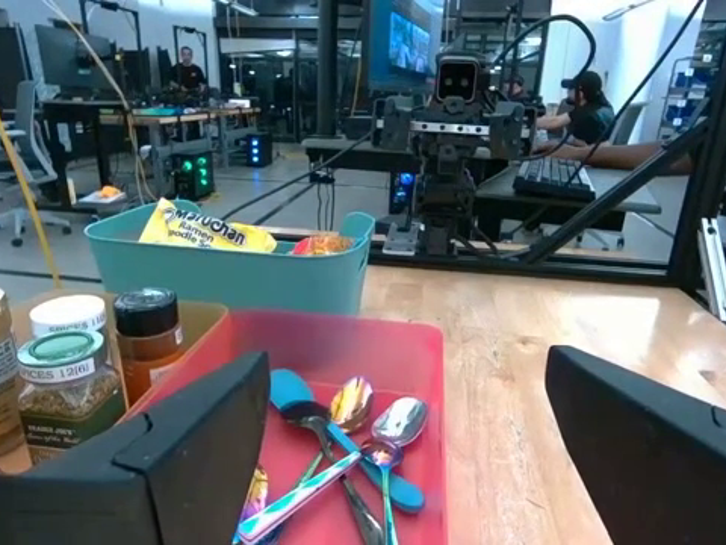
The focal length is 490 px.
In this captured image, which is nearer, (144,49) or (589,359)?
(589,359)

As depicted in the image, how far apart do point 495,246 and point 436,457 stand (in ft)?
1.650

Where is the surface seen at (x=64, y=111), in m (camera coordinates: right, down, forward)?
(-2.241, -1.208, 3.640)

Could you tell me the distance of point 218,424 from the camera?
0.254 ft

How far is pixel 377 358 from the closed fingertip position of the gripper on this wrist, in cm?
32.1

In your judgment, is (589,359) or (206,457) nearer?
(206,457)

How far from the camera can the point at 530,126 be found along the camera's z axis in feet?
1.769

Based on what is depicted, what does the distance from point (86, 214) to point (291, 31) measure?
2643 millimetres

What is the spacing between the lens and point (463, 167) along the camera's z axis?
0.696m

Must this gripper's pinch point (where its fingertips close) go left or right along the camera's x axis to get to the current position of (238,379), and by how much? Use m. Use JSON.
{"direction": "left", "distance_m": 0.032}

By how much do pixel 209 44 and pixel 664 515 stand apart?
557.8cm

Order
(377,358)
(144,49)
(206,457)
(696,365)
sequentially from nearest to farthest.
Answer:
(206,457) < (377,358) < (696,365) < (144,49)

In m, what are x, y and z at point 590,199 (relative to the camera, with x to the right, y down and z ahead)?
(0.431, -0.139, 0.929)

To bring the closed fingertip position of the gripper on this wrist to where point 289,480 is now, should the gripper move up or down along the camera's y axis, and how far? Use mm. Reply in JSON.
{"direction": "down", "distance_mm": 120}

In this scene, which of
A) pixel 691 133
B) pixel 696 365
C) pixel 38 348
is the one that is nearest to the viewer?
pixel 38 348

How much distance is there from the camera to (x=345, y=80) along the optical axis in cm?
120.1

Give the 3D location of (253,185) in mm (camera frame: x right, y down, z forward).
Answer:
(-1102, -873, 4924)

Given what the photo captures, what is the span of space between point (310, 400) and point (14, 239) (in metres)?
3.806

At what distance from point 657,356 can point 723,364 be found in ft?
0.212

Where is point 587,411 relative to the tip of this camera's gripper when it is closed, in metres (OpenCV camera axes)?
(0.032, 0.005, -0.020)

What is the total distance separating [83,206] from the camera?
3901mm

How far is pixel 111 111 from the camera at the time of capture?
12.754 ft

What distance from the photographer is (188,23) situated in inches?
186.61

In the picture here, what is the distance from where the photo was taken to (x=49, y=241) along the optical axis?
336.7cm

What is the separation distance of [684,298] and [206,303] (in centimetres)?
62.0

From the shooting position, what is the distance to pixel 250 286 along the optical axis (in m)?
0.427

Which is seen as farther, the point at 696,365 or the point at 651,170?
the point at 651,170
